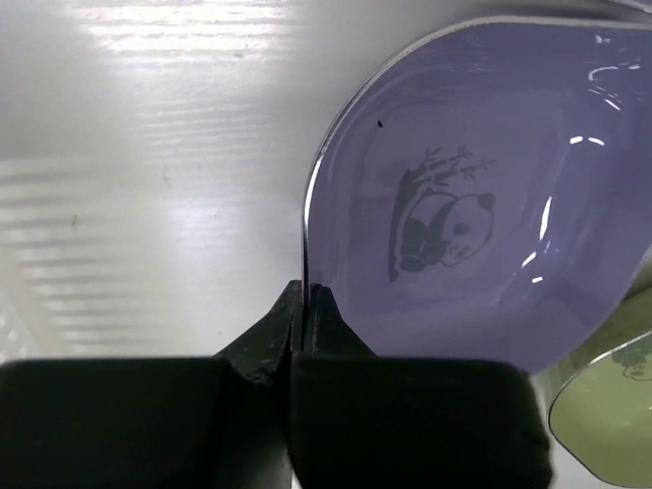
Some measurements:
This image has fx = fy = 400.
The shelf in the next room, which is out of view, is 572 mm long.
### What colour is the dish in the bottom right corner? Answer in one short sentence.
It is a yellowish green.

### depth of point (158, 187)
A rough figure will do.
167 mm

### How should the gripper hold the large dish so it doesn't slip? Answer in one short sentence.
Grip it firmly by the rim and keep it steady, as its surface looks smooth and glossy.

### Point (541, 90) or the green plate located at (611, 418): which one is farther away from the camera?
The green plate located at (611, 418)

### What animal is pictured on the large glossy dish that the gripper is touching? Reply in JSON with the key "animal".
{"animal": "panda"}

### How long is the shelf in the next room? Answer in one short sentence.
The shelf is 572 mm long.

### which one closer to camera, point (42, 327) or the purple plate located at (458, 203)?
The purple plate located at (458, 203)

